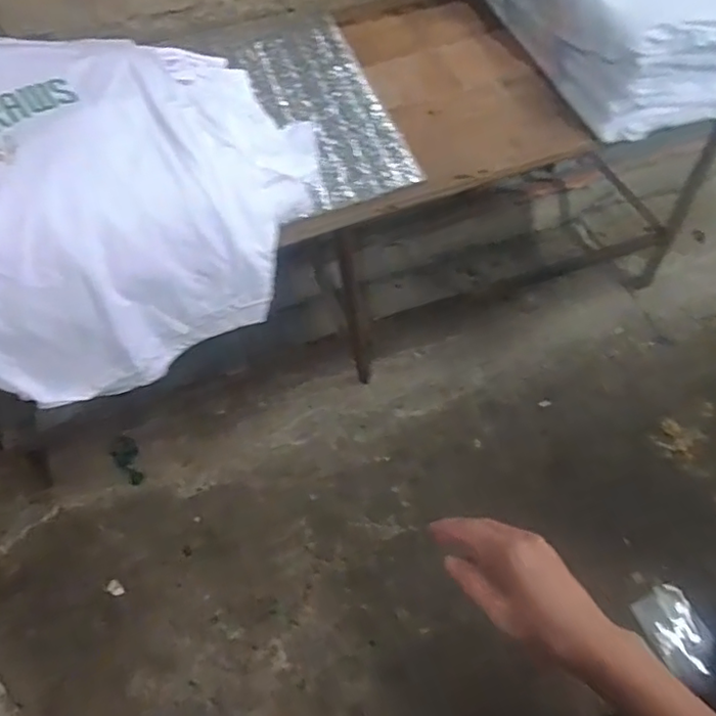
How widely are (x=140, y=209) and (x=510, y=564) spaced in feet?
2.308

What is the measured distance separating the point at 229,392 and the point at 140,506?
31.9cm

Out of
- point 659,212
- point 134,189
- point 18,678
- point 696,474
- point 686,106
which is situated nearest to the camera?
point 134,189

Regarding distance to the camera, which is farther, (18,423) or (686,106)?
(18,423)

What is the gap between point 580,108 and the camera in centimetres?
106.5

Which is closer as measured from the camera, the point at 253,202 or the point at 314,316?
the point at 253,202

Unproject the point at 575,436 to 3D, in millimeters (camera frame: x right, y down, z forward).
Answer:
(499, 176, 1443)

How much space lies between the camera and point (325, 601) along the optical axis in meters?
1.326

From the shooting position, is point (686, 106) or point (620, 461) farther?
point (620, 461)

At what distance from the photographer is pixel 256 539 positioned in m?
1.382

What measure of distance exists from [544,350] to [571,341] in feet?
0.233

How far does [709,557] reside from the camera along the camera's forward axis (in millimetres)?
1324

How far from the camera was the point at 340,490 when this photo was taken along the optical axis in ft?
4.644

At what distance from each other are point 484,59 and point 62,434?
1.258m

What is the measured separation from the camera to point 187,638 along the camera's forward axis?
4.293ft

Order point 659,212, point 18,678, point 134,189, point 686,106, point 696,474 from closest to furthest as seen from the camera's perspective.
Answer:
point 134,189, point 686,106, point 18,678, point 696,474, point 659,212

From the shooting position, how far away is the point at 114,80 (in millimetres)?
910

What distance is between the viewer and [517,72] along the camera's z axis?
116.1 cm

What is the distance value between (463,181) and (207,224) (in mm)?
434

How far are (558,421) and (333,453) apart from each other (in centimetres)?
53.0

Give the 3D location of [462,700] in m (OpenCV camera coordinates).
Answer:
(0.198, 0.642, 1.233)

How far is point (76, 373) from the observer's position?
1.013 m

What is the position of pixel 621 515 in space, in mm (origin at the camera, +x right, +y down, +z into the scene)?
(569, 335, 1373)
